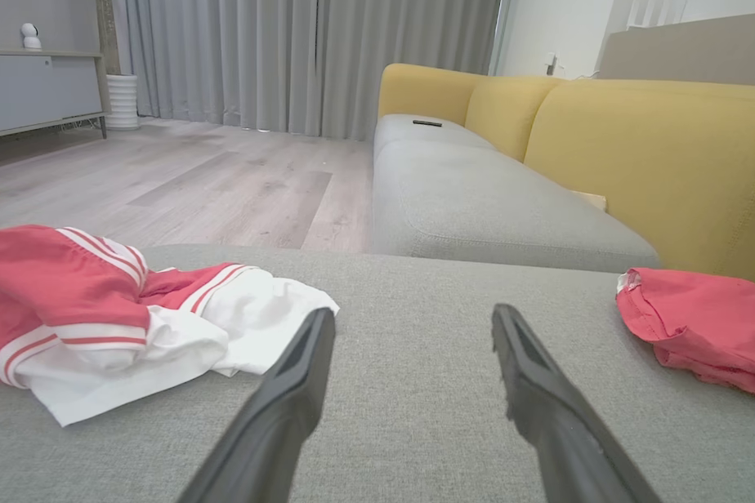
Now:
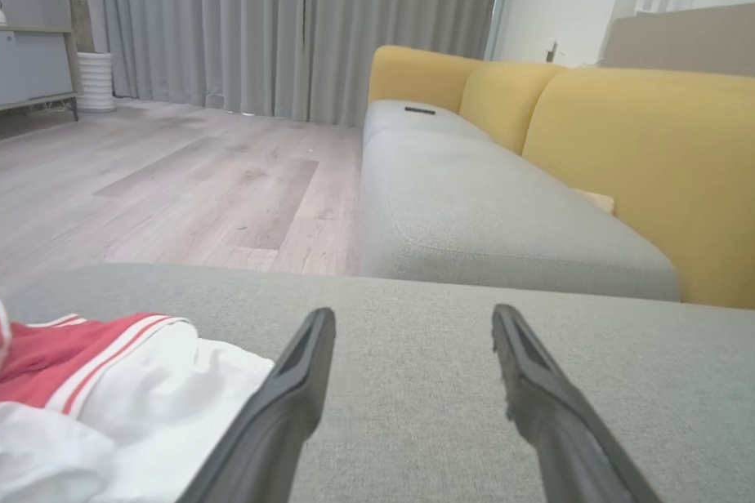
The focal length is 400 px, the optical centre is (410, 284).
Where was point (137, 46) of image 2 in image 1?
[159, 68]
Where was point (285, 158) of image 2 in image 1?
[300, 171]
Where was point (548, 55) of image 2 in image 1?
[548, 69]
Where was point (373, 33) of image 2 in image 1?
[382, 52]
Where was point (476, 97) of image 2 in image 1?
[480, 110]
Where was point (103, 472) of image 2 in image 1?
[224, 346]
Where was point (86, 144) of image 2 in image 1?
[116, 159]
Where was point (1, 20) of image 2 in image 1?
[37, 45]
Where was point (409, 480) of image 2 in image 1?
[425, 366]
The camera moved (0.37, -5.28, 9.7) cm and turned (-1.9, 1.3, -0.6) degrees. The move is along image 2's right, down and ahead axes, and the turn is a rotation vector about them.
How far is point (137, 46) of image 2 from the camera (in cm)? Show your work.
Match in image 1: (159, 68)
Lens distortion: too large to triangulate
Depth ≈ 309.7 cm
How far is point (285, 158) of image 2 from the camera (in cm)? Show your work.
Match in image 1: (300, 171)
Lens distortion: small
Without the rotation = (300, 171) rotated by (1.9, -1.3, 0.6) degrees = (290, 155)
Parallax in x = 290 - 285 = 5 px, too small to triangulate
Depth ≈ 228.1 cm
